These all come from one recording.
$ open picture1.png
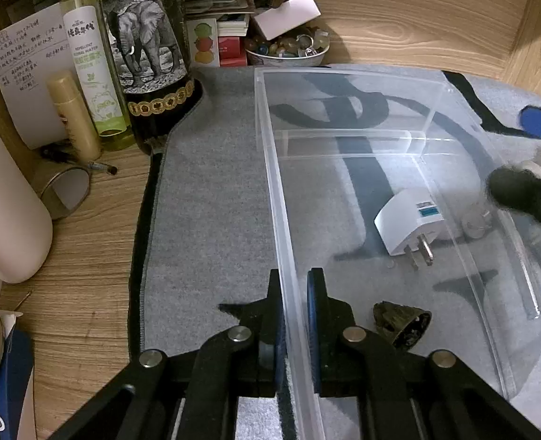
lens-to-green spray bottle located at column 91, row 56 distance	18.7cm
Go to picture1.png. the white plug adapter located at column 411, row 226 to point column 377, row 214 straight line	3.3cm
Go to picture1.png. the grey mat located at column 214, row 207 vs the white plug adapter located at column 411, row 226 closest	The white plug adapter
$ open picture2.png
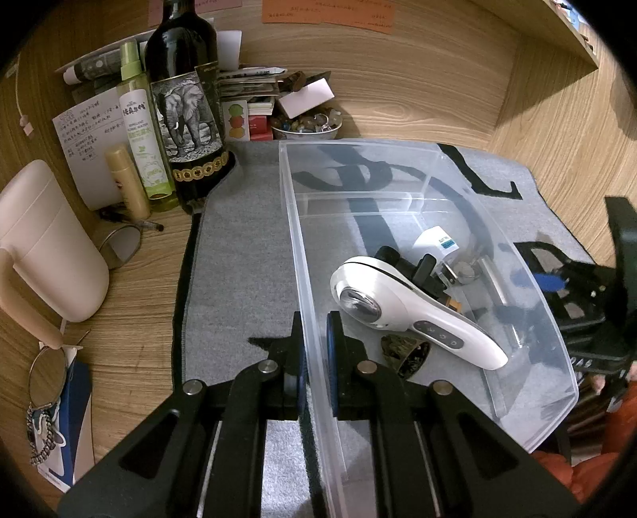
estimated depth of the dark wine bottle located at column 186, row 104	15.5cm
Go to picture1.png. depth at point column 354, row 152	24.3cm
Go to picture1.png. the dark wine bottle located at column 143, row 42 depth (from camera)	16.7cm
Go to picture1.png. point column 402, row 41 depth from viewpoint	36.2cm
